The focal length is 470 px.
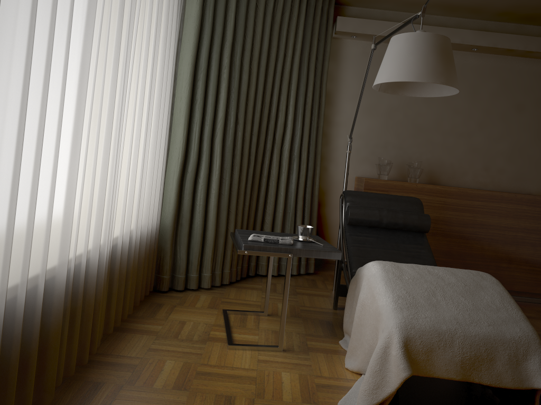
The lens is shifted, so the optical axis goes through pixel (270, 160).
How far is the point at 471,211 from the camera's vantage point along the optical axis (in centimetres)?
391

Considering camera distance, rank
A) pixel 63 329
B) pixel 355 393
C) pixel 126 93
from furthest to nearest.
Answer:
pixel 126 93 → pixel 355 393 → pixel 63 329

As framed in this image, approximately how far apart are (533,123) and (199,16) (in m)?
3.24

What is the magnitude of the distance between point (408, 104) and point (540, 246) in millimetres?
1638

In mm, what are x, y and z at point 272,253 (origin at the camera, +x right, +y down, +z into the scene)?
(12, 464, 2331)

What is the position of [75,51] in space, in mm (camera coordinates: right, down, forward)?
(-664, -373, 1591)

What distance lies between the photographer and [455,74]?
7.84ft

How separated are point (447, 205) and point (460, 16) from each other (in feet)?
5.84

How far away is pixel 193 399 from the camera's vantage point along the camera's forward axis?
180 cm

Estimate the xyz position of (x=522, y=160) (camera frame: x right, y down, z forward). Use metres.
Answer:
(2.35, 0.00, 4.35)

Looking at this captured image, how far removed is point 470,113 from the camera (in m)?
4.35

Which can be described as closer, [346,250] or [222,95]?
[346,250]

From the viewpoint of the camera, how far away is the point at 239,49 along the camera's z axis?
3.37m

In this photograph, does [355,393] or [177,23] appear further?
[177,23]

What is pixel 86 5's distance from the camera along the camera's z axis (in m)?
1.60

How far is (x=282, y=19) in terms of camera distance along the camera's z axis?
3731mm

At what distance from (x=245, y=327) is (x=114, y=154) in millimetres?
1266

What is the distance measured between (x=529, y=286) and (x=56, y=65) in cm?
398

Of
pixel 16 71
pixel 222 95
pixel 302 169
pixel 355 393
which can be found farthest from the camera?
pixel 302 169

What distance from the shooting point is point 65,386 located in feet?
5.89

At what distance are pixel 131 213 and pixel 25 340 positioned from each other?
971mm

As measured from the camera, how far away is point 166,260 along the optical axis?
10.2ft

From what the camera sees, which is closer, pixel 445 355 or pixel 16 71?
pixel 16 71
